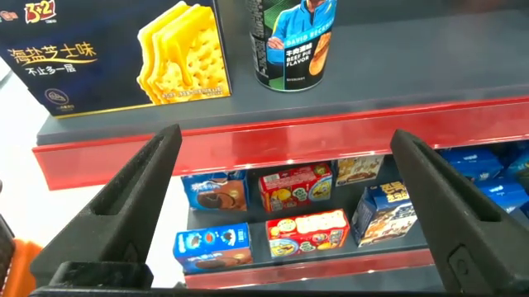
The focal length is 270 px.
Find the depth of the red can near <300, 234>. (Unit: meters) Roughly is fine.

0.52 meters

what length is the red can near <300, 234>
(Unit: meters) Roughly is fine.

0.16 meters

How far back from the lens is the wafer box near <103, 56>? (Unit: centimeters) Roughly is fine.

23 centimeters

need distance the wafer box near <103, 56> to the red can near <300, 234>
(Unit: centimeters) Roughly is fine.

44 centimeters

